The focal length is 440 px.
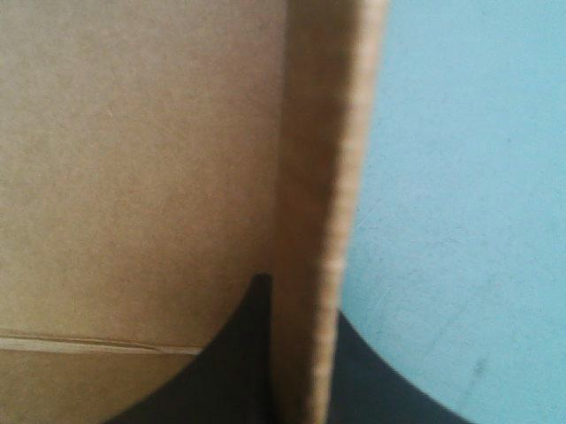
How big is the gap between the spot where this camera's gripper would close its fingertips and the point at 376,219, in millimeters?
177

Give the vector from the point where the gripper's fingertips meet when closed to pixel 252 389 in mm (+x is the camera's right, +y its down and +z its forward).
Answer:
(-6, -1, -54)

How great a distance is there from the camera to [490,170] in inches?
11.35

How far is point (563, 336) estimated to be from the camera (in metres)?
0.277

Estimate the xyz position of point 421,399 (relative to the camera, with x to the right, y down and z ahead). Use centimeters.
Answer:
(2.1, 3.1, 6.6)

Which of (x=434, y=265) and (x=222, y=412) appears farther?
(x=434, y=265)

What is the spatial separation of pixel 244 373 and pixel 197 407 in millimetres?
13

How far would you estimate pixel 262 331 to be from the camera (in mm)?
88

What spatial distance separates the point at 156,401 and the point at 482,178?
271mm

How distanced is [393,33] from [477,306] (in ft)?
0.621

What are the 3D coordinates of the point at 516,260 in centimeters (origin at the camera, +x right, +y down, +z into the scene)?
(15.0, 4.4, 28.2)

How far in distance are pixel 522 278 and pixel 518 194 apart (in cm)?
5.4

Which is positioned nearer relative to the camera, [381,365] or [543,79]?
[381,365]

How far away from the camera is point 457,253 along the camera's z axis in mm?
284

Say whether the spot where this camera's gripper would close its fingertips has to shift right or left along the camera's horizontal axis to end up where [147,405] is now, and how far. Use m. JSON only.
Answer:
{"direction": "left", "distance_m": 0.020}

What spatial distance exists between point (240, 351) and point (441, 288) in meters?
0.231

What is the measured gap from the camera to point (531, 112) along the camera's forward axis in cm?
29.2

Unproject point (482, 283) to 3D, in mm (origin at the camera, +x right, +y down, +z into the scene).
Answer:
(128, 59, 281)

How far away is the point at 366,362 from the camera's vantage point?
78 millimetres

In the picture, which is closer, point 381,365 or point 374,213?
point 381,365

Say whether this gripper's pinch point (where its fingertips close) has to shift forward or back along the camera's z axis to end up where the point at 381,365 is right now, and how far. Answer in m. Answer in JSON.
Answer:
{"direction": "back", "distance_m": 0.044}

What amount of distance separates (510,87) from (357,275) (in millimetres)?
162

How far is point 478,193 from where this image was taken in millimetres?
287

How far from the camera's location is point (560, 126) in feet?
0.952

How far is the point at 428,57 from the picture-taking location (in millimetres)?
298
